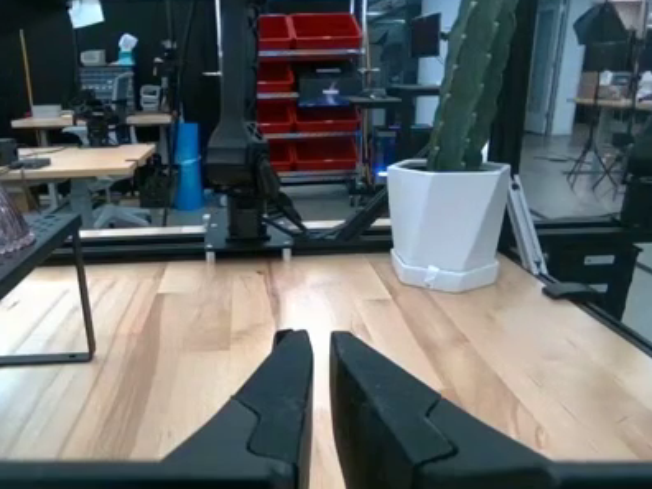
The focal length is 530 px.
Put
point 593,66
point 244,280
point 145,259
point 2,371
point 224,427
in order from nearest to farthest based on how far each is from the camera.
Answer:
point 224,427, point 2,371, point 244,280, point 145,259, point 593,66

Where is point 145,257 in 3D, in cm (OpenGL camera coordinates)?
(-26.2, -1.9, -75.2)

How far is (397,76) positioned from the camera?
4.623 meters

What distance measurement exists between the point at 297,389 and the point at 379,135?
4.643 metres

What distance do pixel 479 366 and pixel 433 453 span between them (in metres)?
0.445

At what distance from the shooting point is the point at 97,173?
198.6cm

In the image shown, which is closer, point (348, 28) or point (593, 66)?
point (593, 66)

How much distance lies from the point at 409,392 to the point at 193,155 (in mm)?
4733

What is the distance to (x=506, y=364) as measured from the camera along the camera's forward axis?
48.6 centimetres

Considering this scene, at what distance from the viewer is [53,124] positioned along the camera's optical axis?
4011mm

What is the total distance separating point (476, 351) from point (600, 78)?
4395mm

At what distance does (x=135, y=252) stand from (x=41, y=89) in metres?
4.264

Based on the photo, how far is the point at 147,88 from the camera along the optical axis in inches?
181.25

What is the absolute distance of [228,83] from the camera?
0.695 meters

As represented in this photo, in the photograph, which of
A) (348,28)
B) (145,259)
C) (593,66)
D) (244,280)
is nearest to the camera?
(244,280)

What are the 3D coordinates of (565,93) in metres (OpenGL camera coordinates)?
(1.844, 1.172, -4.369)

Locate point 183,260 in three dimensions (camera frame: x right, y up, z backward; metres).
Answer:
(-0.205, -0.024, -0.748)

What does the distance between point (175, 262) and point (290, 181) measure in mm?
4111

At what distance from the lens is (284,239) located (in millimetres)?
776

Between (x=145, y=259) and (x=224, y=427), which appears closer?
(x=224, y=427)

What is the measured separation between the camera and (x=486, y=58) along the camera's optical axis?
0.591m

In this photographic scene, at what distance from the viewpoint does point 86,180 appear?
2158 mm

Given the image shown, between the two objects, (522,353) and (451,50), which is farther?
(451,50)
